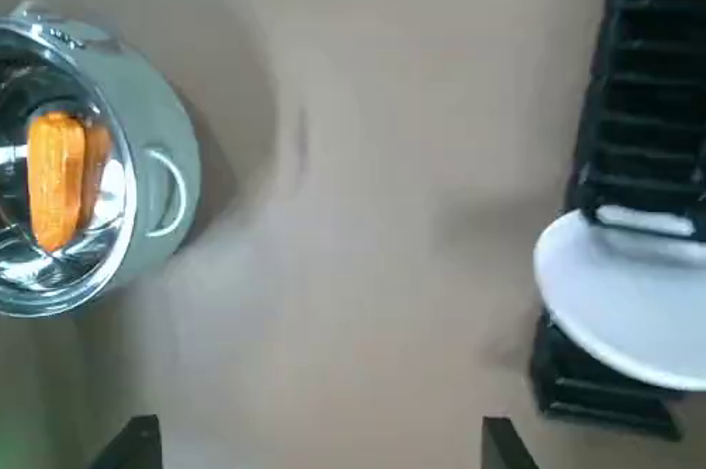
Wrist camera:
Which way should the orange corn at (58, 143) slide to reach the nearer side edge of the photo, right or left? Answer: left
Nudging the orange corn so it sits nearer the image's vertical centre line means moving it which way, left or right? Answer: right
